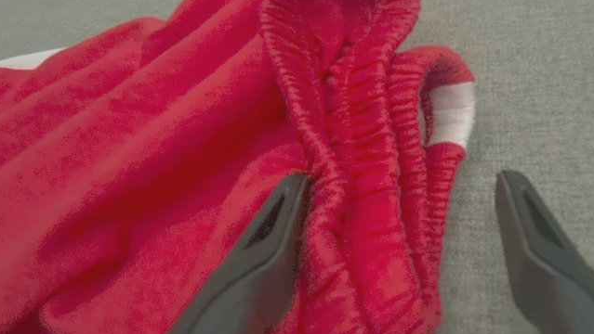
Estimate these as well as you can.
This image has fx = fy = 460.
From the lens, the surface at x=372, y=59 is about 11.5 cm away.
Given the surface at x=171, y=276 and the surface at x=301, y=256, the farther one from the lens is the surface at x=171, y=276.
The surface at x=63, y=100 lies at roughly 17.0 cm from the camera.
Relative to the camera, the surface at x=436, y=167 sits at a depth of 11.2 cm.
The scene depth at the surface at x=519, y=103 is 12.8 cm.
Relative to the camera, the surface at x=93, y=269 sits at a depth of 12.4 cm.
